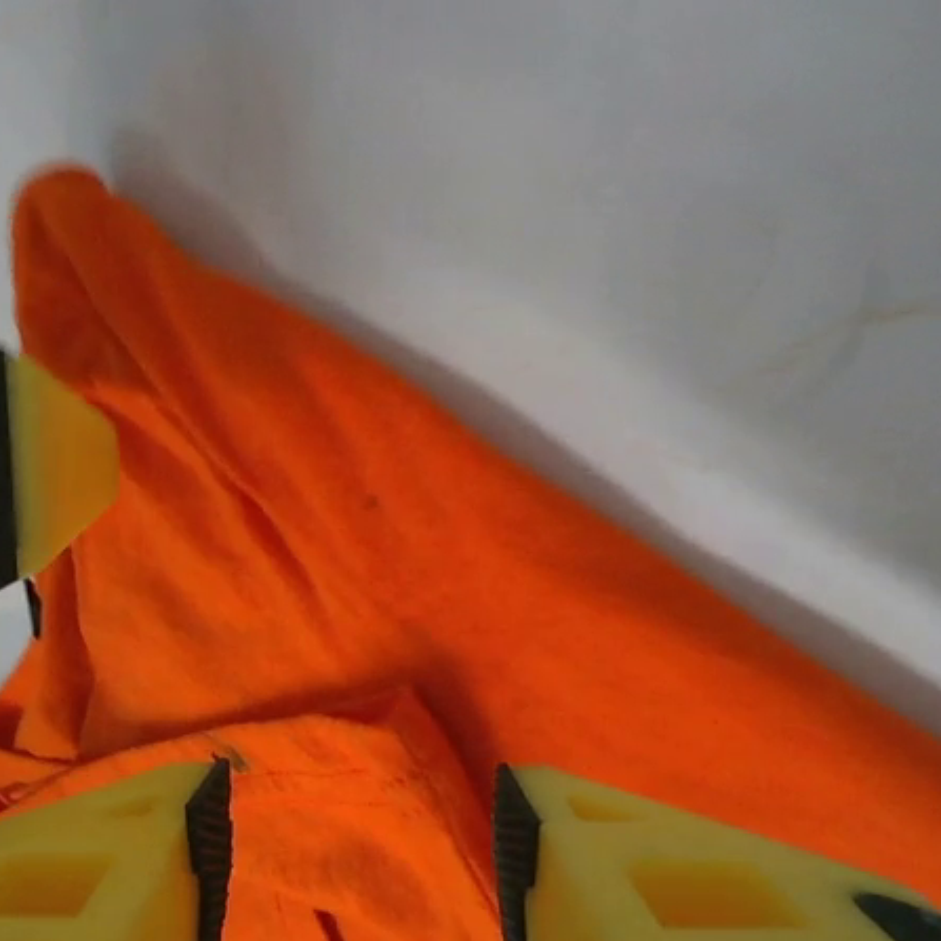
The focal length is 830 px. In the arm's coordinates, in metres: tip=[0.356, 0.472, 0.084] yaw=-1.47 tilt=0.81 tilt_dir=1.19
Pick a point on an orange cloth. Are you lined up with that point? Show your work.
Orange cloth: pixel (325, 594)
Spot straight below the gripper: (604, 679)
Gap right in the picture ≈ -0.065 m
Gap up in the picture ≈ 0.004 m
Picture right, in the arm's axes = (cos(yaw), sin(yaw)) = (cos(-1.47), sin(-1.47)) = (0.101, -0.995)
Picture up, in the arm's axes = (-sin(yaw), cos(yaw)) = (0.995, 0.101)
Move = gap right × picture right + gap up × picture up = -0.065 × (0.101, -0.995) + 0.004 × (0.995, 0.101) = (-0.003, 0.065) m
New position = tip + move = (0.356, 0.472) + (-0.003, 0.065) = (0.353, 0.537) m
Distance to move = √((-0.003)² + 0.065²) = 0.065 m
Lined up (within 0.02 m)? 0.065 ≥ 0.02, so no
